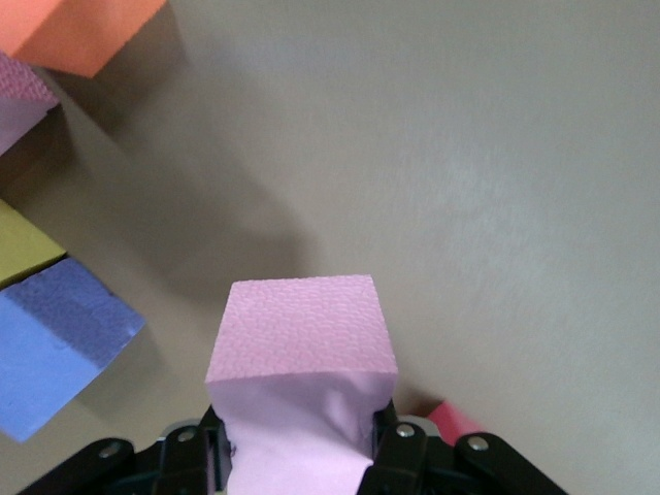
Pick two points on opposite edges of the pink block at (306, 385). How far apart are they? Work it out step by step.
Real size ~ 5.3 cm
Edges: (207, 385), (393, 385)
Size in pixels = 393 - 207 = 186 px
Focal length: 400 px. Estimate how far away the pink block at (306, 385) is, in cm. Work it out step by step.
Distance = focal length * real size / size in pixels = 400 * 5.3 / 186 = 11.4 cm
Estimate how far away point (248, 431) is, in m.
0.121
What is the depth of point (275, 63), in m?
0.209
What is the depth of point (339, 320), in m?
0.136
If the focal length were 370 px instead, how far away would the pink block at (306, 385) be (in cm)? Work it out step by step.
Distance = focal length * real size / size in pixels = 370 * 5.3 / 186 = 10.5 cm
